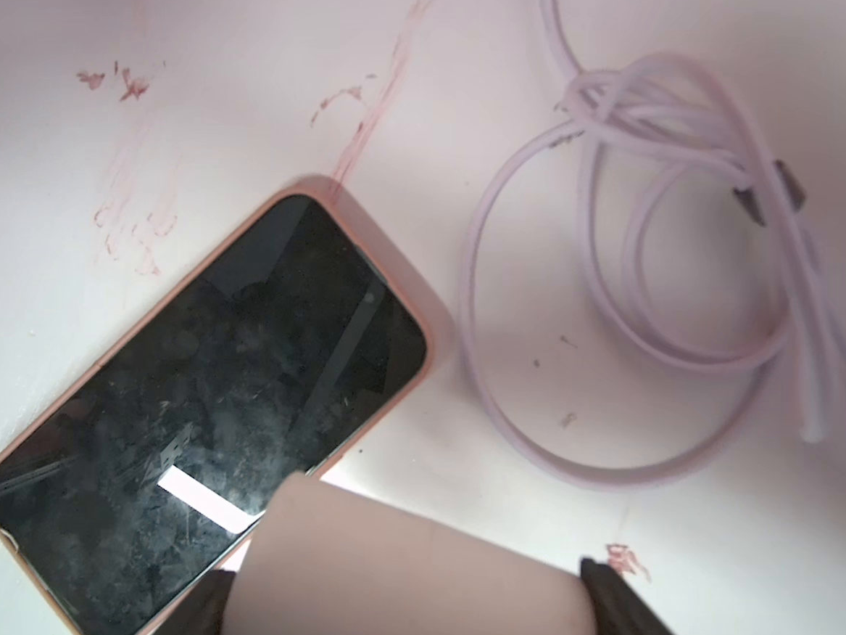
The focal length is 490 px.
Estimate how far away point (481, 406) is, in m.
0.168
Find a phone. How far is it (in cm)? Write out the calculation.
Location: (281, 349)
Opposite edges: (33, 577), (373, 263)
Apparent size = √((373 - 33)² + (577 - 263)²) = 463 px
True size ≈ 15.1 cm
Distance = focal length × true size / apparent size = 490 × 15.1 / 463 = 16.0 cm
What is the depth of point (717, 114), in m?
0.165
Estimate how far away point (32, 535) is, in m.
0.164
